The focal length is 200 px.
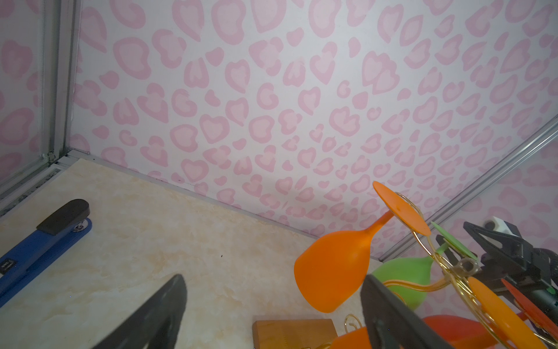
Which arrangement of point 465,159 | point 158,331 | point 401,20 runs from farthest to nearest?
point 465,159 → point 401,20 → point 158,331

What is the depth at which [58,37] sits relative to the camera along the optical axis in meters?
0.344

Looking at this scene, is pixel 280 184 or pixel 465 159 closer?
pixel 280 184

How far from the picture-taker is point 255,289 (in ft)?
1.462

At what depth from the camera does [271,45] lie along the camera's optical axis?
42.0cm

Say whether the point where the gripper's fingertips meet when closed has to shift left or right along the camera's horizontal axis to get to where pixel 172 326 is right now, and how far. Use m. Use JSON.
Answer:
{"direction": "left", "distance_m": 0.042}

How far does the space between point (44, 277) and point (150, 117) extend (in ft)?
1.058

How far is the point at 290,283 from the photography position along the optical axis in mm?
508

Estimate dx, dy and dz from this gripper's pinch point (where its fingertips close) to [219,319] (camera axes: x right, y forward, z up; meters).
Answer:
(-0.099, 0.268, -0.203)

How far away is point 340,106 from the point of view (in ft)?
1.688

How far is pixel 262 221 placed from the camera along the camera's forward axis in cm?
62.7

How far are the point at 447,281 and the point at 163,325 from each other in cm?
30.0

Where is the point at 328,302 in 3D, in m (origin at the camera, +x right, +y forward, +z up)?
(0.076, 0.266, -0.164)

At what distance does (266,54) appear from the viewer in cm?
42.7

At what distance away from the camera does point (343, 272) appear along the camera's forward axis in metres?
0.253

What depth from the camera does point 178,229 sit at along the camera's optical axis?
17.72 inches

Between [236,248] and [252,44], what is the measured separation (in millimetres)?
446

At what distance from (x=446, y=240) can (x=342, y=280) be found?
252mm

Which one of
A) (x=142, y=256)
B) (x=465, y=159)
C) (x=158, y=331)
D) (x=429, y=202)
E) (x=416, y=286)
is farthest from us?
(x=429, y=202)

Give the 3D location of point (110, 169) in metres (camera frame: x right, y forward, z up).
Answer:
(-0.389, 0.469, 0.011)

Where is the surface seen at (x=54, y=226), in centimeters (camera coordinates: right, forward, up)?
(-32.2, 28.7, -7.2)

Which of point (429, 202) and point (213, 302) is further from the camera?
point (429, 202)

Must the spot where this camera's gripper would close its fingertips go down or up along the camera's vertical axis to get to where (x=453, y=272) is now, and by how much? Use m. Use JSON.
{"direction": "down", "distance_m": 0.064}

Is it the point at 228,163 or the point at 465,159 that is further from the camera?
the point at 465,159

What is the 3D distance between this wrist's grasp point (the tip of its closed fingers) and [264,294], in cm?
40.9

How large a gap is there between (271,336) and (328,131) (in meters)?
0.465

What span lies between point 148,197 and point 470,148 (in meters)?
0.981
